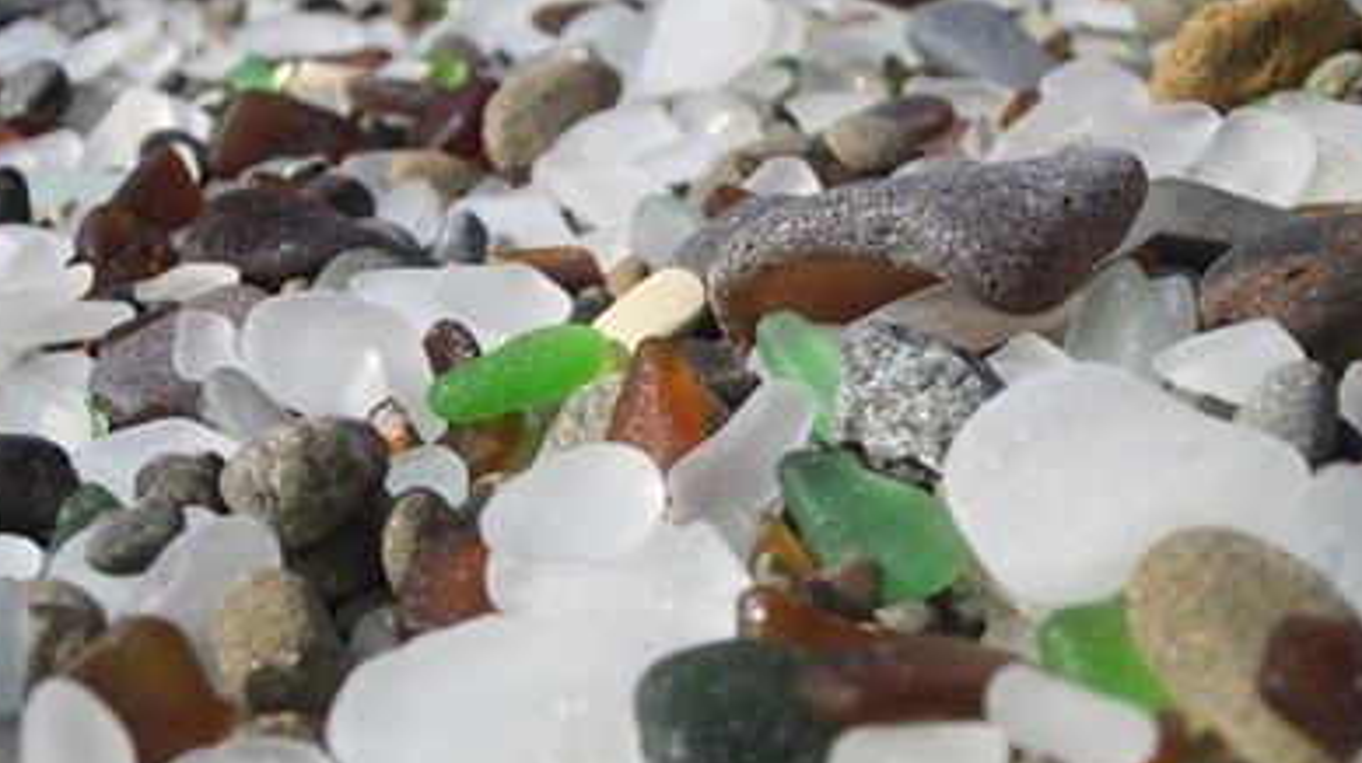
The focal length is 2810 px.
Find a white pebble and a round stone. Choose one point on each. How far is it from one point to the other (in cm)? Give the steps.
White pebble: at (1129, 470), depth ~ 16.1 cm
Round stone: at (1230, 638), depth ~ 14.8 cm
Gap across the image ~ 0.9 cm
Depth gap = 16.1 - 14.8 = 1.3 cm
Distance = sqrt(gap across the image**2 + depth gap**2) = sqrt(0.9**2 + 1.3**2) = 1.6 cm
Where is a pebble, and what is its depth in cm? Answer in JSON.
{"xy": [933, 239], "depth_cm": 18.2}
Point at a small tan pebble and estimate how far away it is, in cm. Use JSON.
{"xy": [656, 309], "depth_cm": 19.6}
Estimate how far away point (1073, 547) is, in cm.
15.9
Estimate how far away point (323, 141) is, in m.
0.262
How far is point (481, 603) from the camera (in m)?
0.168
